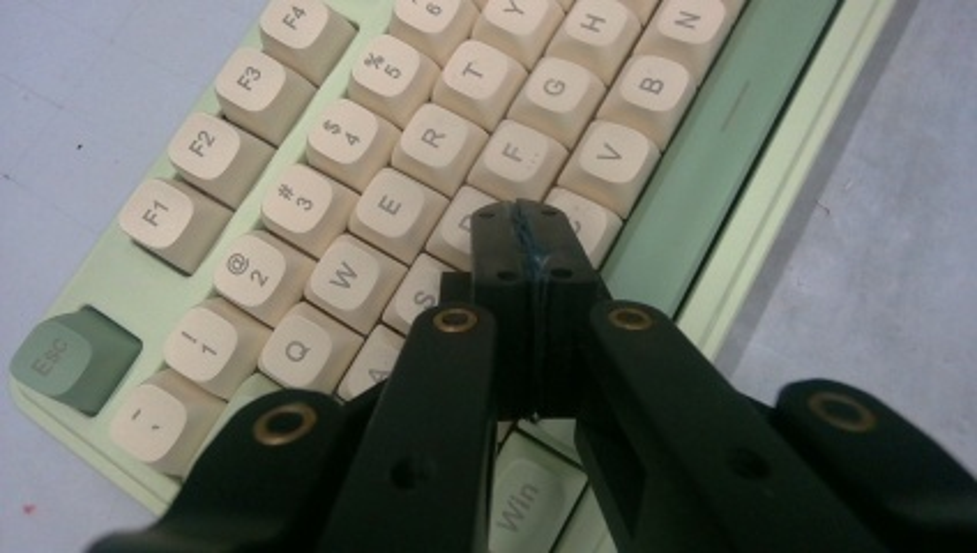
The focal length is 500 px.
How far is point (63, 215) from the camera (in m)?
0.166
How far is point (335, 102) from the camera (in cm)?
11.6
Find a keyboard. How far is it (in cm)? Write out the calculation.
Position in the image: (381, 173)
Edges: (57, 302), (855, 75)
Apparent size = √((855 − 57)² + (302 − 75)²) = 830 px
Physical size ≈ 19.7 cm
Depth = focal length × physical size ÷ apparent size = 500 × 19.7 ÷ 830 = 11.9 cm
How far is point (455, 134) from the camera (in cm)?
11.5
